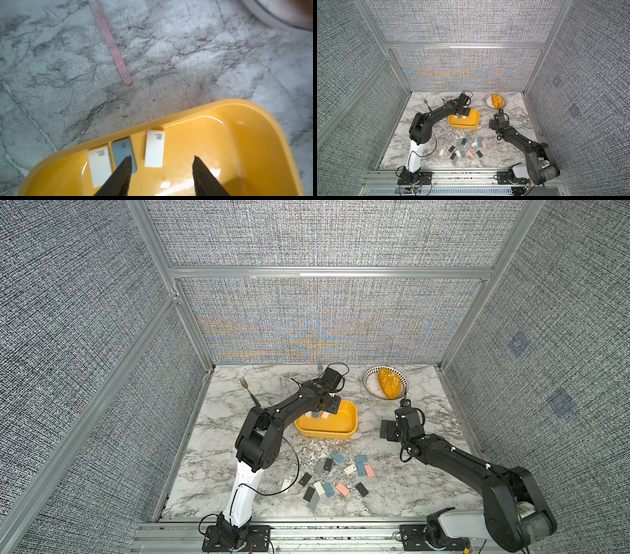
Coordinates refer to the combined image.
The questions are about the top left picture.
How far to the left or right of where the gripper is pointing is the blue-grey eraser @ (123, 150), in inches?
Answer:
left by 1.9
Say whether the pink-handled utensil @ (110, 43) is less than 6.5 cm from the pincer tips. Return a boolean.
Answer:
false
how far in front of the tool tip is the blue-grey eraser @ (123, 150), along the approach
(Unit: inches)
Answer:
1.5
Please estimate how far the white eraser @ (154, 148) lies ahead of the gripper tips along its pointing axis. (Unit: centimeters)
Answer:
3.9
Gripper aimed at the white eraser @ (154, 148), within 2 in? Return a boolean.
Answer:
true
